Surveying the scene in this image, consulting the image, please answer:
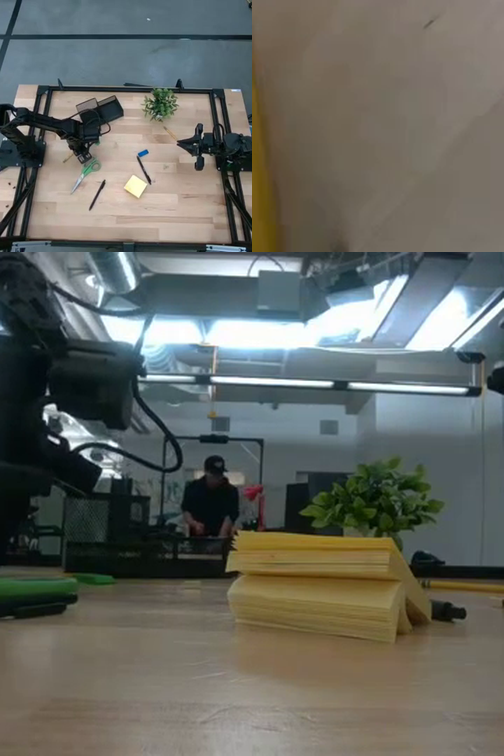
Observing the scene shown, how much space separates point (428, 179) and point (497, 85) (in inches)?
0.64

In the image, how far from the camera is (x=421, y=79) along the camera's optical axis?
8.2 cm

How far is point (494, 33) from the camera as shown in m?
0.082

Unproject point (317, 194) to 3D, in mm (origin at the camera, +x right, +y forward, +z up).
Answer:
(-9, 86, -11)

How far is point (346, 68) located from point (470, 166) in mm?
24

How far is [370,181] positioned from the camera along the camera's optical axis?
0.284 feet

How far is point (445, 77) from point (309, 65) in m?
0.019

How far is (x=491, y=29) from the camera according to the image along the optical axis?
0.082m

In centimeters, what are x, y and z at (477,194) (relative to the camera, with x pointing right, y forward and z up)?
(1.4, 9.0, -1.1)

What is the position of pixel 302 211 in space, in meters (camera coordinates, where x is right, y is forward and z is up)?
(-0.012, 0.086, -0.013)

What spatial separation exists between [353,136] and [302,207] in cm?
1.4

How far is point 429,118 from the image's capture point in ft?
0.277

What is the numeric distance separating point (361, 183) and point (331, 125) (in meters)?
0.011

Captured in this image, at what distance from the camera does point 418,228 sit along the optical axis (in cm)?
9.0

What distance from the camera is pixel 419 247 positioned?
0.301 ft

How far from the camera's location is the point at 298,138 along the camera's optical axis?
3.23 inches

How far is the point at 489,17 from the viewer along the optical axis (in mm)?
81
